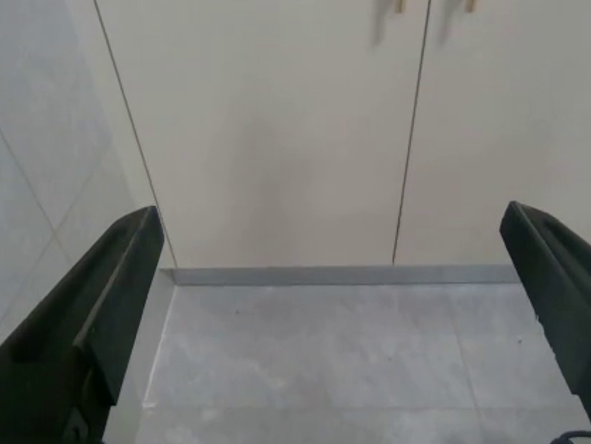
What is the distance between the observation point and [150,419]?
30.76 inches

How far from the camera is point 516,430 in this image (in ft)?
2.436

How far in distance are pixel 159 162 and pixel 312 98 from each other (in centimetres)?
26.2

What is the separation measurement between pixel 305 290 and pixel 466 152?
0.451 meters

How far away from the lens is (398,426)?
2.482 ft

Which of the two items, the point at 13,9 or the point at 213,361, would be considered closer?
the point at 13,9

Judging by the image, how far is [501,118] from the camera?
0.660 meters

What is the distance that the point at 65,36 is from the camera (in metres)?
0.598

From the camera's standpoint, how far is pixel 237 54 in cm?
60.8

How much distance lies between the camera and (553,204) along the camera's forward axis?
76.1 cm

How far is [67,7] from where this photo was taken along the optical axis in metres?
0.587

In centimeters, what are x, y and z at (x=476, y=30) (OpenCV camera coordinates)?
(23.0, -24.1, 57.9)

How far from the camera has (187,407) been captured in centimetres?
79.6

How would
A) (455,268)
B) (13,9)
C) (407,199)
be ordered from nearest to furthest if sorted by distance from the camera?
(13,9) → (407,199) → (455,268)

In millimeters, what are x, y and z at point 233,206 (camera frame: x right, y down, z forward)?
(-104, -27, 780)

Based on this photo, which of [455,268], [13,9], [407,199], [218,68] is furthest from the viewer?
[455,268]

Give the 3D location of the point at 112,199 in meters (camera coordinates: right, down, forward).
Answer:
(-0.286, -0.036, 0.724)

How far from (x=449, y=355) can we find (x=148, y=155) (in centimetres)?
64.8

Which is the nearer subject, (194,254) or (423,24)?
(423,24)

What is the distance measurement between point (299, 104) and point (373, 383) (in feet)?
1.660

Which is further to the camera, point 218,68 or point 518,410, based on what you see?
point 518,410

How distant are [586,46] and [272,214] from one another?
0.509 m

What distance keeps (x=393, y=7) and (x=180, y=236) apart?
1.676 ft
